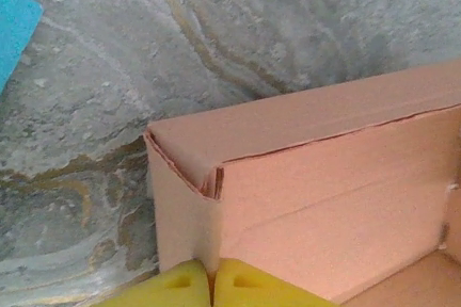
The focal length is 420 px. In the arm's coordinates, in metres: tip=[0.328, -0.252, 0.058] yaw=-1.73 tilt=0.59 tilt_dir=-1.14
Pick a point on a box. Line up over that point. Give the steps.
Box: at (334, 187)
Going straight down, the gripper lands at: (160, 242)
Gap right in the picture: about 0.068 m
Gap up in the picture: about 0.006 m
Picture right, in the arm's axes = (cos(yaw), sin(yaw)) = (cos(-1.73), sin(-1.73)) = (-0.159, -0.987)
Picture up, in the arm's axes = (-sin(yaw), cos(yaw)) = (0.987, -0.159)
Move = gap right * picture right + gap up * picture up = 0.068 * (-0.159, -0.987) + 0.006 * (0.987, -0.159) = (-0.005, -0.068) m
New position = tip + move = (0.328, -0.252) + (-0.005, -0.068) = (0.323, -0.320) m
Distance to move = sqrt((-0.005)^2 + (-0.068)^2) = 0.068 m
Lined up already (within 0.02 m)? 0.068 >= 0.02, so no
